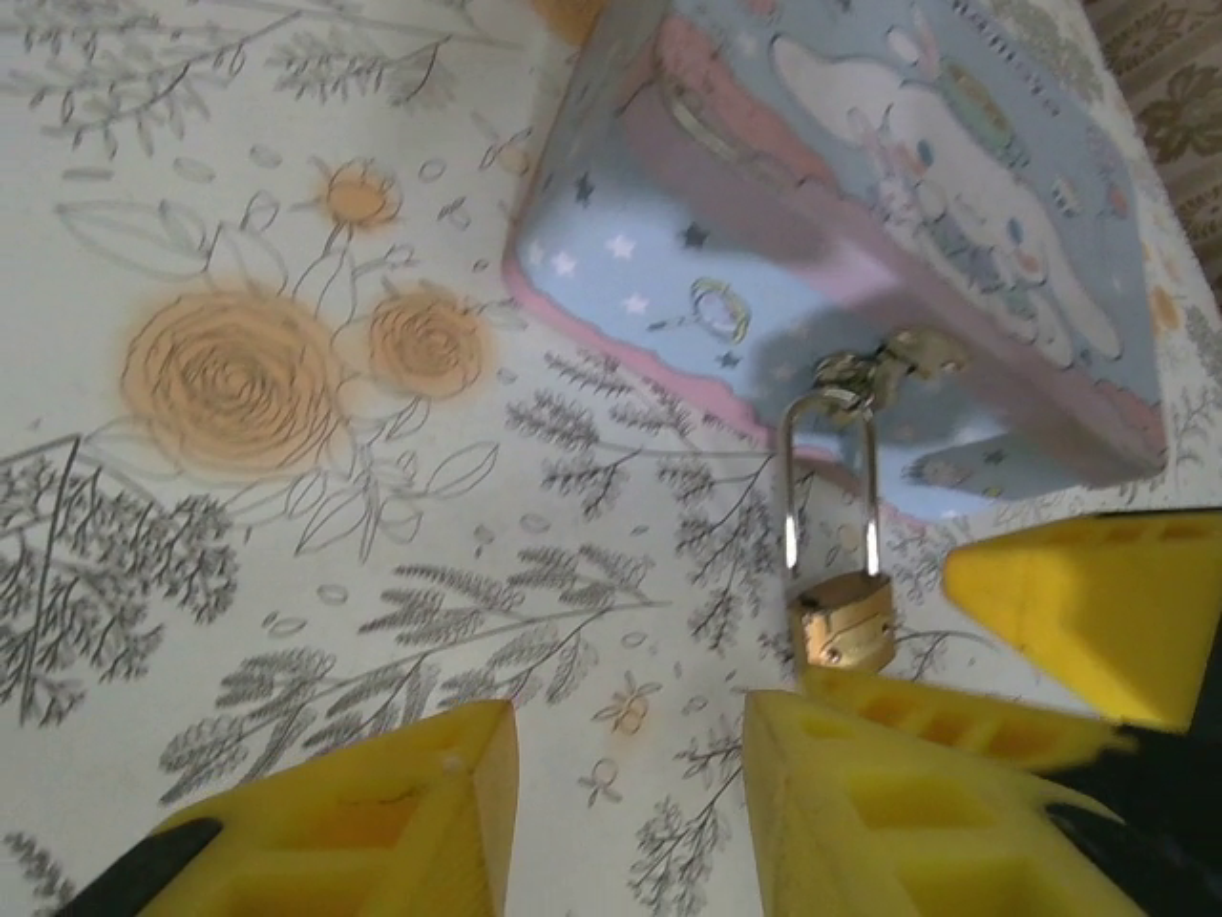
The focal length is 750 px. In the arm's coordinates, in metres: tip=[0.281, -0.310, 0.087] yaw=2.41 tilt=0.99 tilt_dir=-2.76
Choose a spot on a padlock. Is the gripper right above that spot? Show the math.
Padlock: pixel (842, 619)
Going straight down, the gripper lands at: (437, 747)
Error right in the picture: about 0.099 m
Error up in the picture: about 0.031 m
Picture right, in the arm's axes = (cos(yaw), sin(yaw)) = (cos(2.41), sin(2.41)) = (-0.744, 0.668)
Picture up, in the arm's axes = (-sin(yaw), cos(yaw)) = (-0.668, -0.744)
Move = error right * picture right + error up * picture up = 0.099 * (-0.744, 0.668) + 0.031 * (-0.668, -0.744) = (-0.094, 0.043) m
Target = tip + move = (0.281, -0.310) + (-0.094, 0.043) = (0.187, -0.267) m
Length of the move = sqrt((-0.094)^2 + 0.043^2) = 0.103 m
Lined up (within 0.02 m)? 0.103 >= 0.02, so no
